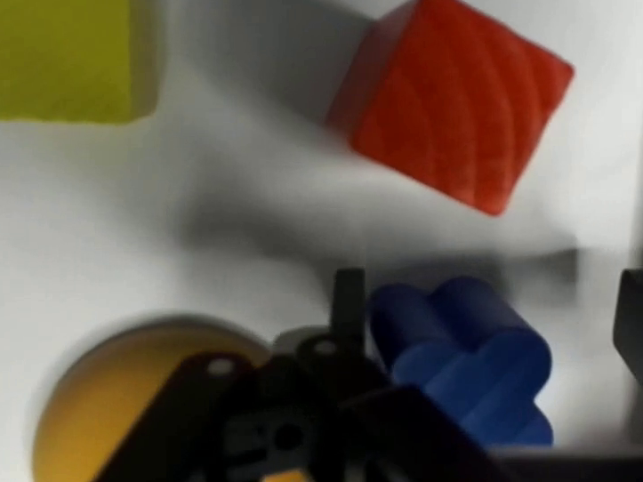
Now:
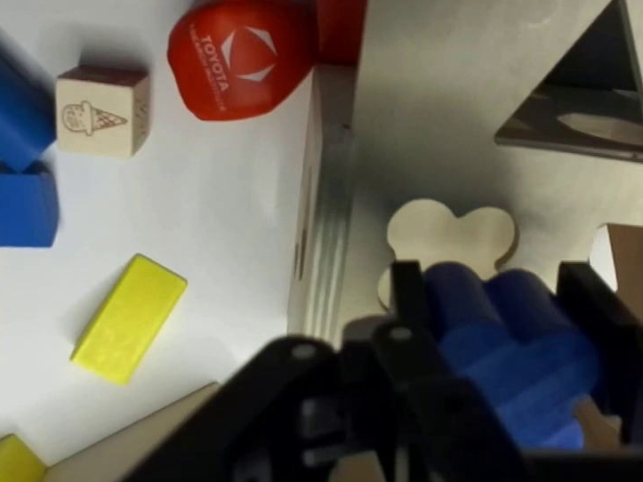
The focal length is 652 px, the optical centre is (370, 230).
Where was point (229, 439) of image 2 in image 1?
on the gripper
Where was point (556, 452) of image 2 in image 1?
on the gripper
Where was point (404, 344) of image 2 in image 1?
on the gripper
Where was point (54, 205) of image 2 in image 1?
out of view
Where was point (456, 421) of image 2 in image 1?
on the gripper
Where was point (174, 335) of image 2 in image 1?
out of view
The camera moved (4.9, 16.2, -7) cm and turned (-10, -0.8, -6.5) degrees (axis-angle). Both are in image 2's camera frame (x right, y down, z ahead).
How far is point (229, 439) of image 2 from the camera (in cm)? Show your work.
In image 1: it moves with the camera, so can't triangulate
Depth ≈ 9.6 cm
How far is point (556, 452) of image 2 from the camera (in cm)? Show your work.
In image 1: it moves with the camera, so can't triangulate
Depth ≈ 9.7 cm
